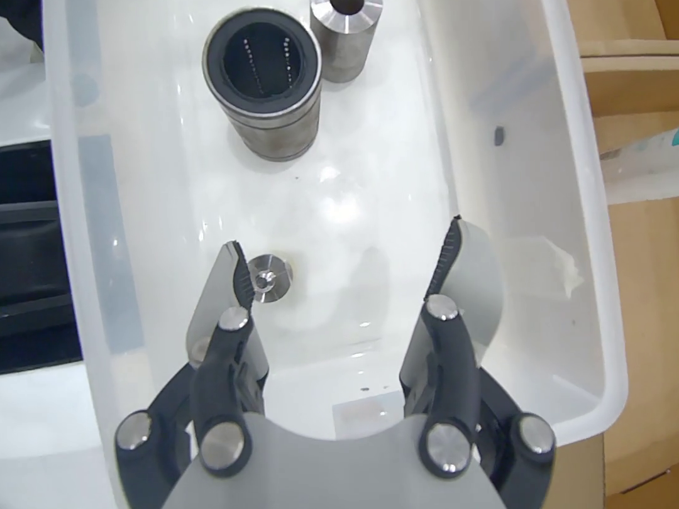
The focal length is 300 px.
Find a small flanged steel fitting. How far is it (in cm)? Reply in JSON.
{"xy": [269, 281], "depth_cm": 18.0}
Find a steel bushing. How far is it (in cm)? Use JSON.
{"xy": [344, 24], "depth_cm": 15.0}
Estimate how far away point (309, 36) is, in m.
0.128
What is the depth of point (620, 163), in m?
0.180
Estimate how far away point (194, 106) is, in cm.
19.0
